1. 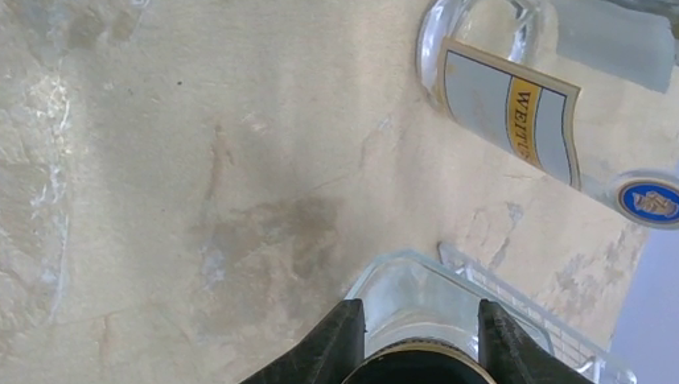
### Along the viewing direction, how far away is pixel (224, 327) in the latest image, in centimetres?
30.1 cm.

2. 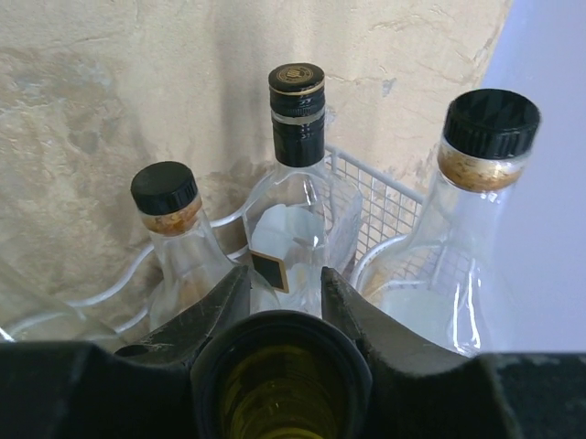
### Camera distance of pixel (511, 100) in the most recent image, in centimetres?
13.2 cm.

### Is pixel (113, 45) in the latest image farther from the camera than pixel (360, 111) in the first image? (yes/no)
No.

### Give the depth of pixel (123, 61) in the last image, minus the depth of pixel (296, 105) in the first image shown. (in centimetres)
-7.7 cm.

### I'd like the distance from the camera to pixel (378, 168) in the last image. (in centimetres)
40.4 cm.

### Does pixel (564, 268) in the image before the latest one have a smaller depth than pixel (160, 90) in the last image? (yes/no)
No.

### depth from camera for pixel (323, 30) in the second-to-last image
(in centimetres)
26.0 cm.

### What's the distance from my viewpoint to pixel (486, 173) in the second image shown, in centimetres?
13.2 cm.

